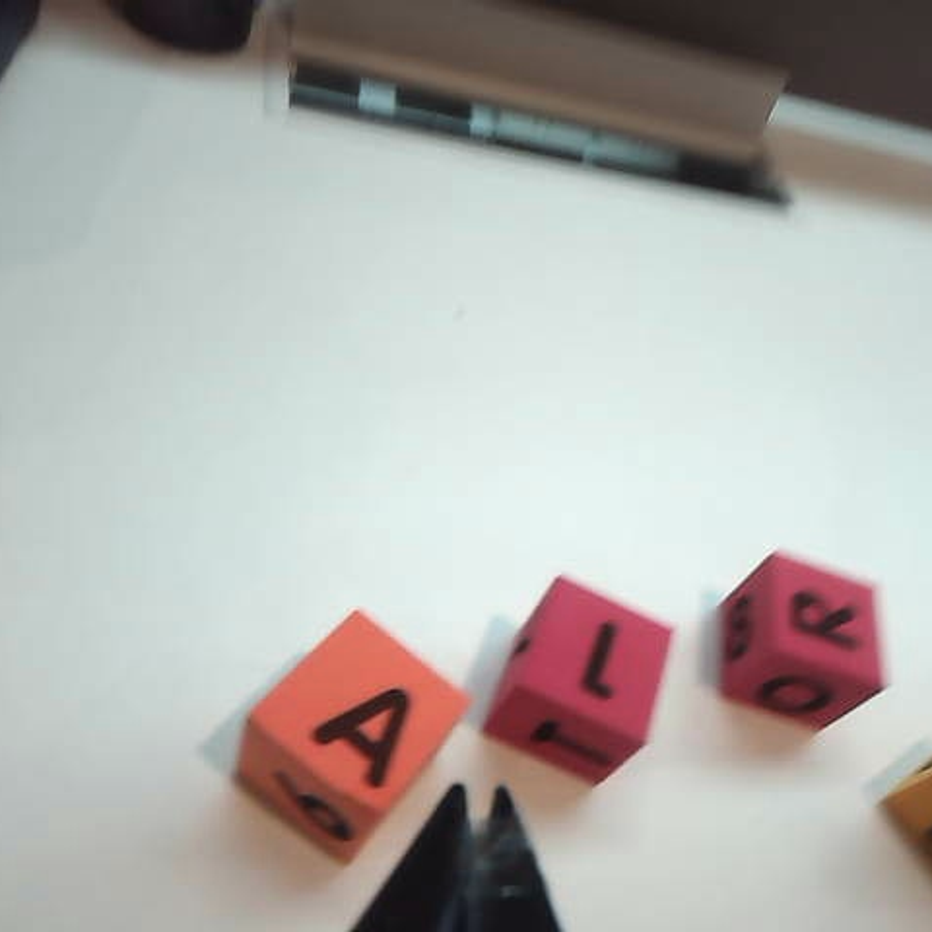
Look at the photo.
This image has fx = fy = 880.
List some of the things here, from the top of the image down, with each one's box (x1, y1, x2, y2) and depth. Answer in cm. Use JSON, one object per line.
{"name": "red letter cube", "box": [720, 553, 883, 728], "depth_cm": 35.5}
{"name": "red letter cube", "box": [485, 577, 672, 782], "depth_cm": 30.8}
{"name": "orange letter cube", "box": [239, 612, 468, 860], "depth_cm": 27.1}

